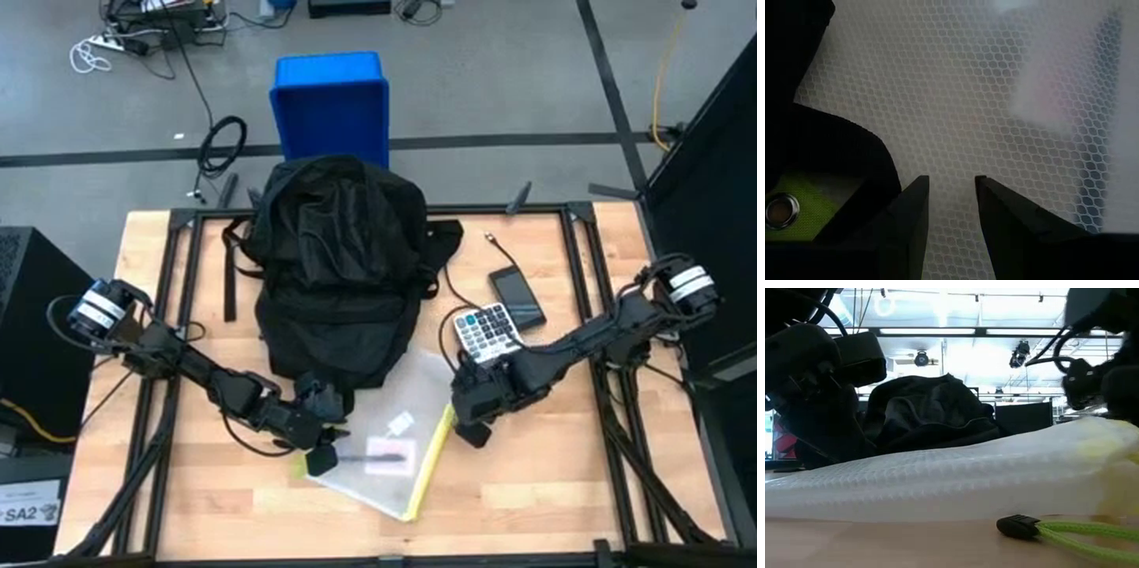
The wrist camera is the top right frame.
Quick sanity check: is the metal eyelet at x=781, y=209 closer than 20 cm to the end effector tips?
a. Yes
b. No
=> a
